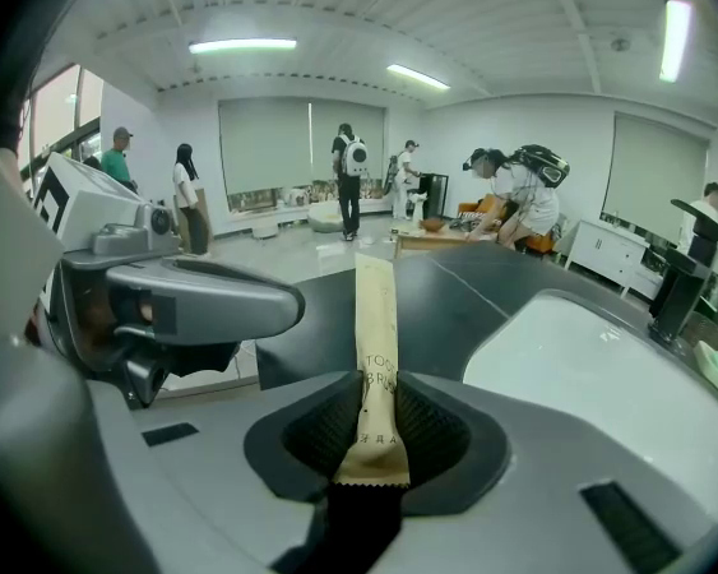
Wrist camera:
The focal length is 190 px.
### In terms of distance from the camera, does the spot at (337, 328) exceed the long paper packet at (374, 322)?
yes

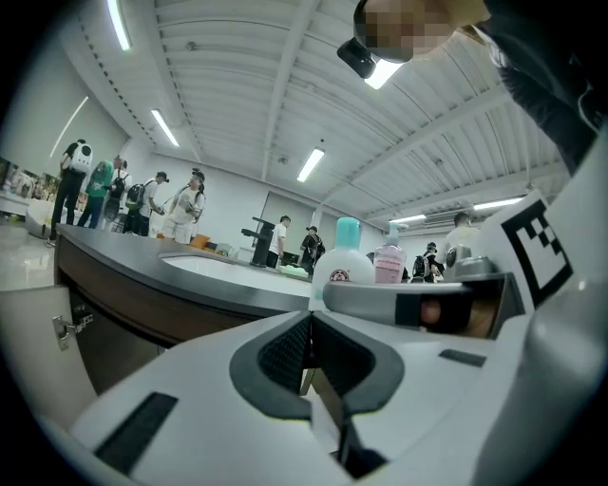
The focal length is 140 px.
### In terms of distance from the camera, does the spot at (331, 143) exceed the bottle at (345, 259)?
yes

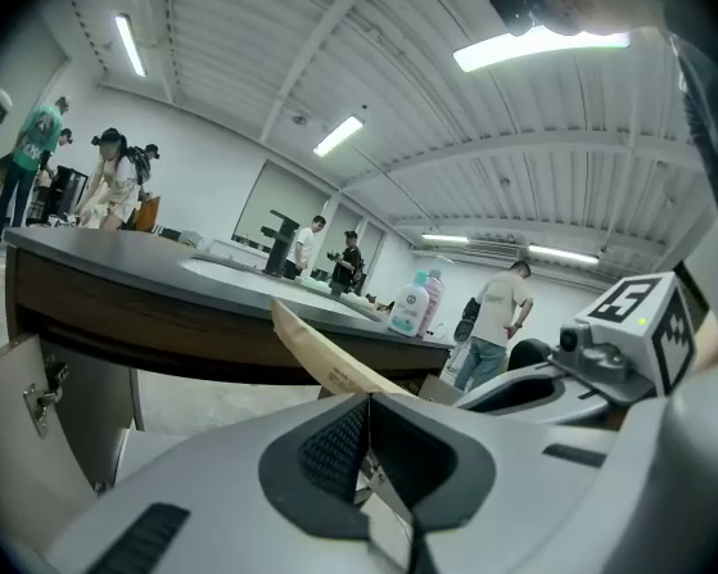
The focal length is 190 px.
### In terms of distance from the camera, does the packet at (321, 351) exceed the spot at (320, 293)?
no

